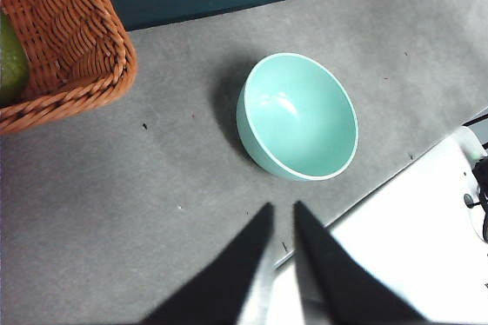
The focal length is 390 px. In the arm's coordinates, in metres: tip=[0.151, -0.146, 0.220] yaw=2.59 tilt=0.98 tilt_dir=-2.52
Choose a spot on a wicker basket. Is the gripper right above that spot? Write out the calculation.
Wicker basket: at (76, 43)
Spot straight below the gripper: (141, 286)
Error right in the image ≈ -0.081 m
Error up in the image ≈ 0.154 m
Image right, in the arm's axes = (cos(yaw), sin(yaw)) = (cos(2.59), sin(2.59)) = (-0.852, 0.524)
Image up, in the arm's axes = (-sin(yaw), cos(yaw)) = (-0.524, -0.852)
Move = error right × image right + error up × image up = -0.081 × (-0.852, 0.524) + 0.154 × (-0.524, -0.852) = (-0.012, -0.174) m
Goal = tip + move = (0.151, -0.146) + (-0.012, -0.174) = (0.139, -0.320) m
Length of the move = √((-0.012)² + (-0.174)²) = 0.174 m
Lined up (within 0.02 m)? 0.174 ≥ 0.02, so no
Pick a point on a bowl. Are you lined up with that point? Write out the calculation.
Bowl: at (297, 120)
Spot straight below the gripper: (141, 286)
Error right in the image ≈ 0.127 m
Error up in the image ≈ 0.164 m
Image right, in the arm's axes = (cos(yaw), sin(yaw)) = (cos(2.59), sin(2.59)) = (-0.852, 0.524)
Image up, in the arm's axes = (-sin(yaw), cos(yaw)) = (-0.524, -0.852)
Move = error right × image right + error up × image up = 0.127 × (-0.852, 0.524) + 0.164 × (-0.524, -0.852) = (-0.194, -0.073) m
Goal = tip + move = (0.151, -0.146) + (-0.194, -0.073) = (-0.043, -0.219) m
Length of the move = √((-0.194)² + (-0.073)²) = 0.207 m
Lined up (within 0.02 m)? 0.207 ≥ 0.02, so no
